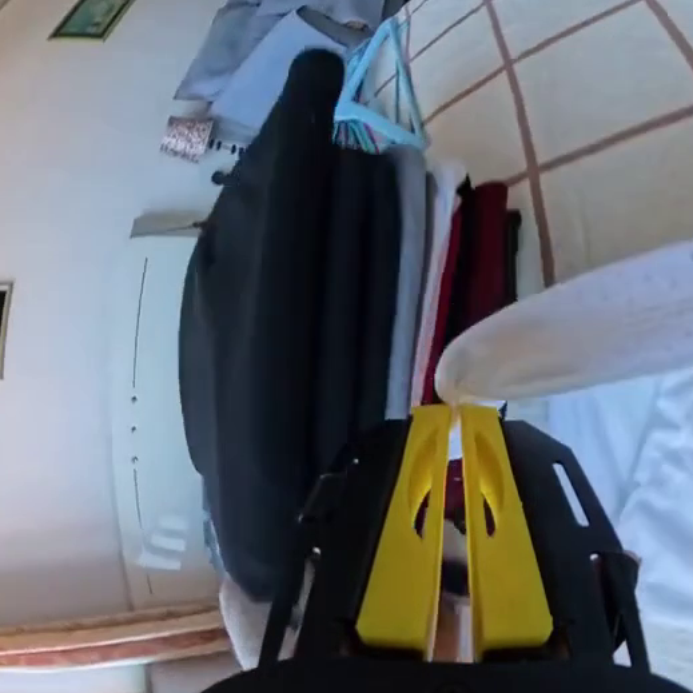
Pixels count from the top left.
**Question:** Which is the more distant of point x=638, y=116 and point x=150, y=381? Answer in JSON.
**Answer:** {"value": "point x=150, y=381"}

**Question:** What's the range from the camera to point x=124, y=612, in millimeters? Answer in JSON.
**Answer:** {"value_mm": 1851}

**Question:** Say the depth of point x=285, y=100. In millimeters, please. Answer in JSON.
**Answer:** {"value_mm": 271}

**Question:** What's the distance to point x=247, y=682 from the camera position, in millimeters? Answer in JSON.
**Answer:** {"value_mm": 44}

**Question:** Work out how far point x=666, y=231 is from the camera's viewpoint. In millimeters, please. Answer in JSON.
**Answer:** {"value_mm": 261}

